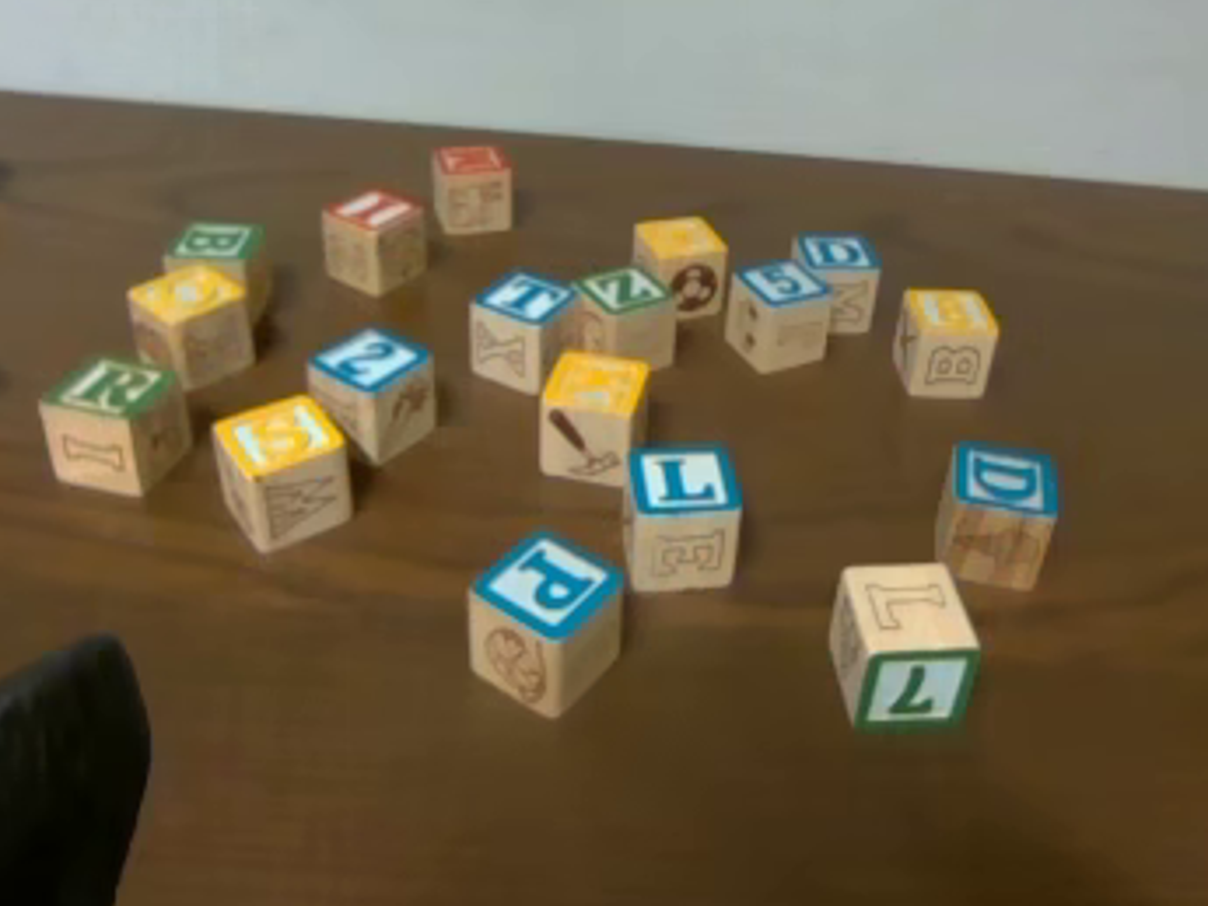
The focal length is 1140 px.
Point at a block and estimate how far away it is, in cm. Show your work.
Position in the image: (547, 592)
Edges: (502, 691), (587, 550)
Size in the image = sqrt((587 - 502)^2 + (691 - 550)^2) = 165 px
Physical size: about 4.2 cm
Depth = focal length * physical size / size in the image = 1140 * 4.2 / 165 = 29.0 cm
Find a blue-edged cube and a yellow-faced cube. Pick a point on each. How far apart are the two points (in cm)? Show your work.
Blue-edged cube: at (681, 501), depth: about 32.1 cm
Yellow-faced cube: at (281, 449), depth: about 33.0 cm
Gap across the image: about 11.7 cm
Depth gap = 33.0 - 32.1 = 0.9 cm
Total distance = sqrt(gap across the image^2 + depth gap^2) = sqrt(11.7^2 + 0.9^2) = 11.7 cm
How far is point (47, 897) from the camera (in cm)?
8.1
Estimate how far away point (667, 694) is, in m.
0.303
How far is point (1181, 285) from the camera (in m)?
0.530
